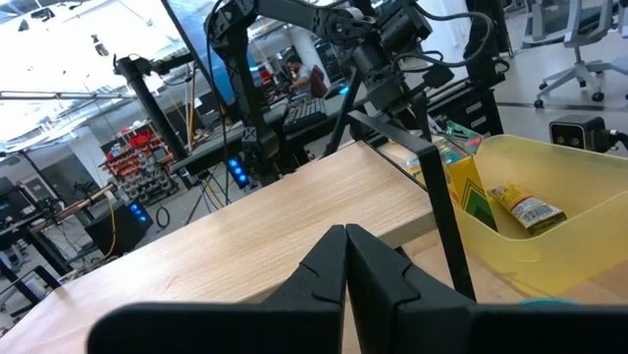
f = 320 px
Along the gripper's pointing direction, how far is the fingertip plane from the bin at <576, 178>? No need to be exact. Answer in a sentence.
Measured along the approach axis, the fingertips are short of the bin at <576, 178> by 18 cm.
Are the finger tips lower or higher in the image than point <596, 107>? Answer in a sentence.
The finger tips are lower in the image.
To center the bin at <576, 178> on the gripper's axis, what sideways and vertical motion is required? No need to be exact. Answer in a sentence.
The alignment correction needed for the bin at <576, 178> in the gripper's frame is 23 cm right and 4 cm down.
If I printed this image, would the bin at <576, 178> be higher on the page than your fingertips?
Yes.
